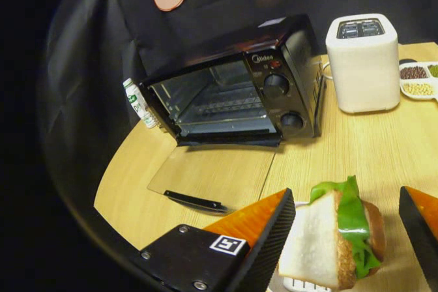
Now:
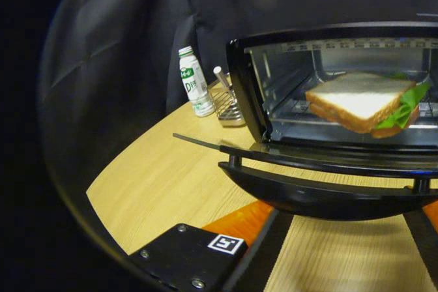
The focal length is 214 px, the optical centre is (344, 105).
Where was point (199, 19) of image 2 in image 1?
[139, 42]
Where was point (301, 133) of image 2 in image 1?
[203, 129]
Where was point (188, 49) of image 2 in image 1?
[128, 81]
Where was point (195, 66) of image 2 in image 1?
[136, 92]
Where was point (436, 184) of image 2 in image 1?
[272, 158]
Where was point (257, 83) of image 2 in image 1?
[162, 104]
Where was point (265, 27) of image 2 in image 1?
[190, 40]
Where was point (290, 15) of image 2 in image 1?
[205, 27]
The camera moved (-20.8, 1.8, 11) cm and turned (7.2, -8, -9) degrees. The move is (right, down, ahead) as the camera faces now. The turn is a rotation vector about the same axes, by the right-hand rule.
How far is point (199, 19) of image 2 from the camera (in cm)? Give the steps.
Match in image 1: (139, 42)
Lens distortion: too large to triangulate
Depth by eye ≈ 73.4 cm
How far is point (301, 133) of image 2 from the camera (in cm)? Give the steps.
Match in image 1: (203, 129)
Lens distortion: too large to triangulate
Depth by eye ≈ 29.7 cm
